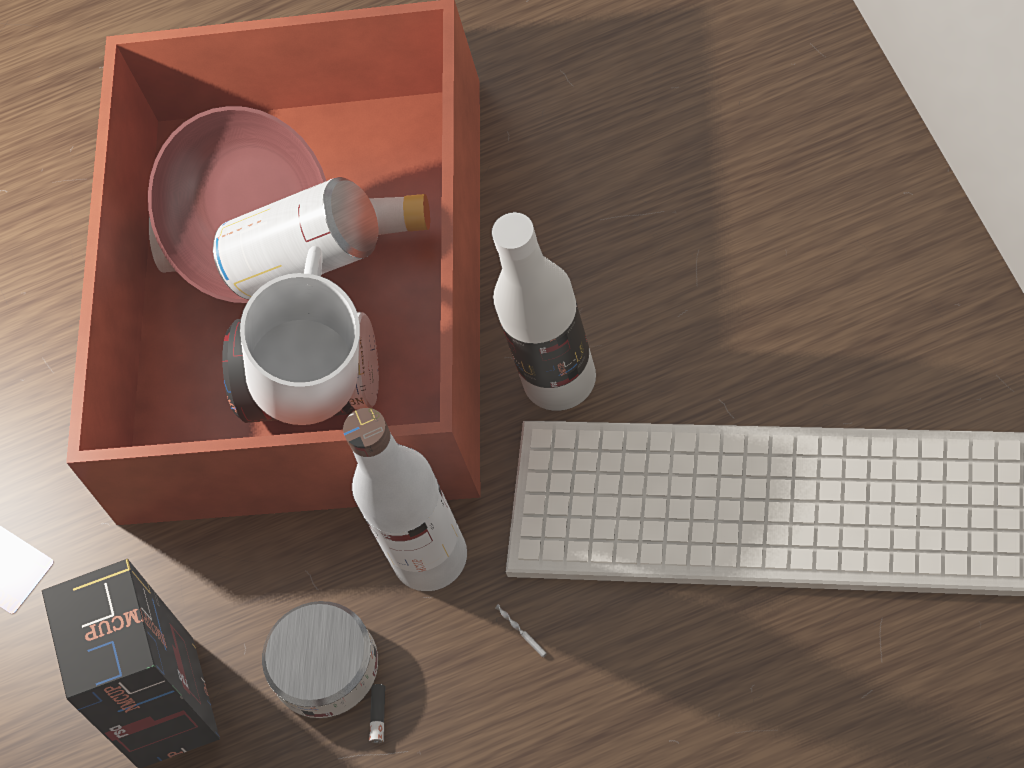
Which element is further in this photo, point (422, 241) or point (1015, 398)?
point (422, 241)

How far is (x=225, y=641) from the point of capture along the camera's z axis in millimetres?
1726

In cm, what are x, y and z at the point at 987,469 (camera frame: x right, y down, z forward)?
(36.0, 6.5, 166.9)

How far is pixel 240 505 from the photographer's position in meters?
1.76

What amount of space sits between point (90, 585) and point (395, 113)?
55.2 cm

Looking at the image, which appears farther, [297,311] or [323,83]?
[323,83]

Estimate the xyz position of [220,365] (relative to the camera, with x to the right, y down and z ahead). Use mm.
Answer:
(-243, -15, 1839)

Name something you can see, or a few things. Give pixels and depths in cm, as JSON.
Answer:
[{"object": "can", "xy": [320, 659], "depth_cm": 166.8}]

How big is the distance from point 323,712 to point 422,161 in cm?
50.2

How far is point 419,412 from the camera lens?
70.37 inches

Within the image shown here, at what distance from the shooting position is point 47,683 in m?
1.74

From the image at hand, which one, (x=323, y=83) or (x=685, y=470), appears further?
(x=323, y=83)

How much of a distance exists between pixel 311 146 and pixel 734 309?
1.343ft

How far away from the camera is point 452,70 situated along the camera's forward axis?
1793 millimetres

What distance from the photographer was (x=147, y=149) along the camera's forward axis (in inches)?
75.86

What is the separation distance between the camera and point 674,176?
6.082 ft

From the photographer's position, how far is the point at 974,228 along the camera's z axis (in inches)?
70.24

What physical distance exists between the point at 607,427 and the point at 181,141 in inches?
16.54
